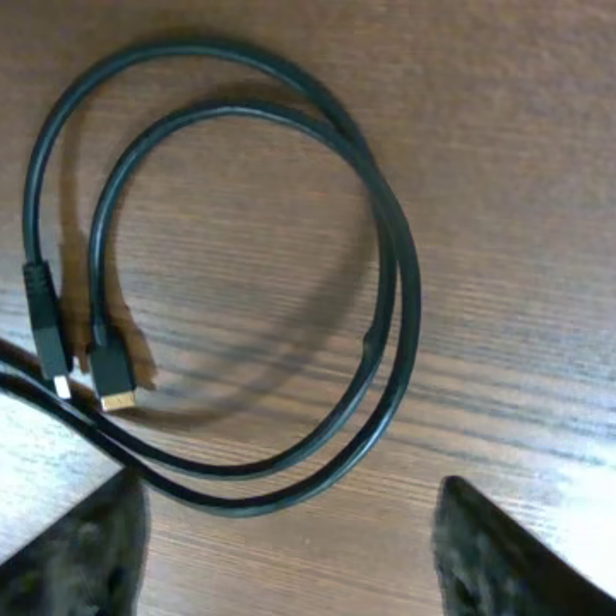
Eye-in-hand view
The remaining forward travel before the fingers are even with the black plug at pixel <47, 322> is 11.4 cm.
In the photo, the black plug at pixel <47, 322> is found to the left of the gripper.
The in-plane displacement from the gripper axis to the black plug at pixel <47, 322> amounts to 9.3 cm left and 2.1 cm down.
